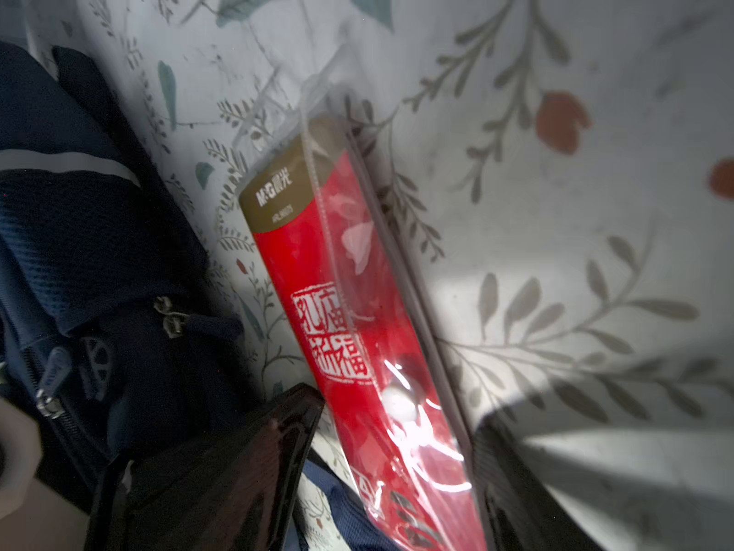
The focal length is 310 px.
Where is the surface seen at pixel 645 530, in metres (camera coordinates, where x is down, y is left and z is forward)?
(0.055, -0.065, 0.070)

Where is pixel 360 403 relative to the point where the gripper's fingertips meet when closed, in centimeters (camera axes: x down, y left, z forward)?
(-0.3, 0.5, 2.3)

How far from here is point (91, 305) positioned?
0.157 meters

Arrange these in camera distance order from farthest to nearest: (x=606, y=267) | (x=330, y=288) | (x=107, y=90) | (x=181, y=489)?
(x=107, y=90), (x=181, y=489), (x=330, y=288), (x=606, y=267)

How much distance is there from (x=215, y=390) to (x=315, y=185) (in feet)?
0.547

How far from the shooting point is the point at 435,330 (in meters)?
0.093

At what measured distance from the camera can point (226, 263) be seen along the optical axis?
0.181m

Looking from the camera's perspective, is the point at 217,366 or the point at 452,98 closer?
the point at 452,98

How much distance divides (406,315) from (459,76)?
5.7 centimetres

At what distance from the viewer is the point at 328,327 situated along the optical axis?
114 millimetres

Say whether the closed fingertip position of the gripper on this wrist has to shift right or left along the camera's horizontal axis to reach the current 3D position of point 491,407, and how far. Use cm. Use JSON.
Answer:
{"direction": "right", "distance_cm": 3.3}

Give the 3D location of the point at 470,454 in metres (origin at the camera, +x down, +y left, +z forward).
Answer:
(0.052, -0.032, 0.095)

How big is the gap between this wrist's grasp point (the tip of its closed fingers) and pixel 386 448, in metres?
0.025

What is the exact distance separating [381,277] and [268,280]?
8.1 centimetres

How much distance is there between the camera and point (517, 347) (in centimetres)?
7.6

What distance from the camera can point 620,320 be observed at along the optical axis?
0.059 metres

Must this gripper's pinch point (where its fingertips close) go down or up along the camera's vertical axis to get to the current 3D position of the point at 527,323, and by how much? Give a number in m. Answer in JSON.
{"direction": "up", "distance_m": 0.038}

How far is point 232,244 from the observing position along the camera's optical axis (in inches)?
6.58

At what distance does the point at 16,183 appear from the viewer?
0.495 ft

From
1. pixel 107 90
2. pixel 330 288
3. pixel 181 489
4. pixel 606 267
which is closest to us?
pixel 606 267

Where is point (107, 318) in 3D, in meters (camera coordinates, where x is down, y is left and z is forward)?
(0.021, 0.134, 0.165)

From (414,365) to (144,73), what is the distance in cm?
19.7

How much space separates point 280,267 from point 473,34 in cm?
9.1

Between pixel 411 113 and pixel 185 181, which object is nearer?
pixel 411 113

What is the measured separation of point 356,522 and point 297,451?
6.0 centimetres

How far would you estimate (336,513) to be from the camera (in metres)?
0.179

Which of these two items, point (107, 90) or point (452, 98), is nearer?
point (452, 98)
